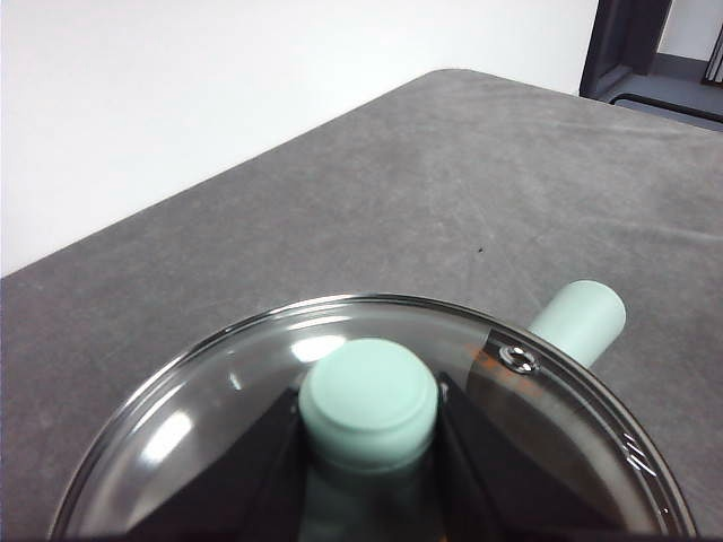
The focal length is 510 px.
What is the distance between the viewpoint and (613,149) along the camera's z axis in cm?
58.5

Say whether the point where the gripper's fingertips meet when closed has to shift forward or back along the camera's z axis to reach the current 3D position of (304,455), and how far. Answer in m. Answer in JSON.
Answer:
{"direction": "back", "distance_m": 0.019}

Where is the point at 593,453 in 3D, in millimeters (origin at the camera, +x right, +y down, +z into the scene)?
(68, 56, 158)

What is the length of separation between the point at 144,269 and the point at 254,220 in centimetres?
10.8

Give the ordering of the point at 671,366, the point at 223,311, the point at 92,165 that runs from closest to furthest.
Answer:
the point at 671,366
the point at 223,311
the point at 92,165

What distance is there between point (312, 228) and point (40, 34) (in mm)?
255

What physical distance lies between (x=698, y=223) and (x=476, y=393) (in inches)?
15.93

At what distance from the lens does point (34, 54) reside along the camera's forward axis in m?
0.385

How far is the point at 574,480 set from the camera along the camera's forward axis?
155mm

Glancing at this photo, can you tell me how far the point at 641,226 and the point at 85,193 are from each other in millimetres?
502

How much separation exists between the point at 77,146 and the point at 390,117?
1.207 feet

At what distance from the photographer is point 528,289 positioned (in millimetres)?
411

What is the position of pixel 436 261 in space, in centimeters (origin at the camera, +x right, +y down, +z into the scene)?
(5.7, -0.9, 43.9)

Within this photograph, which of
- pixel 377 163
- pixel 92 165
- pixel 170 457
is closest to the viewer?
pixel 170 457

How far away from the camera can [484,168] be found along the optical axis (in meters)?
0.559

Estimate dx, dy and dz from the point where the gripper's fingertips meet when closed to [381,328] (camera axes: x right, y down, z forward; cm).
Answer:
(0.3, -0.8, 7.0)

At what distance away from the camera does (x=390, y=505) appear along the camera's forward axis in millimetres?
107

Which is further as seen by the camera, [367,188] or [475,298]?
[367,188]

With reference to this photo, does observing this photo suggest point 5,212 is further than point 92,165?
No

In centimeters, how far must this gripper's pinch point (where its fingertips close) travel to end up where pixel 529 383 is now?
7.5

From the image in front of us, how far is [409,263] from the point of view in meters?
0.439

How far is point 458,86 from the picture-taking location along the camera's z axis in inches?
29.11

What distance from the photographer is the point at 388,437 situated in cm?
10.1

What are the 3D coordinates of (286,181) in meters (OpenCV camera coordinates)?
(-0.089, -0.097, 0.548)

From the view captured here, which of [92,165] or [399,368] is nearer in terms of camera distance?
[399,368]

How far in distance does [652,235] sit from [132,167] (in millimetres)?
480

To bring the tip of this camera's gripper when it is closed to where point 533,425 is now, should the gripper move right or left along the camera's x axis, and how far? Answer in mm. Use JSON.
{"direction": "right", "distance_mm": 53}
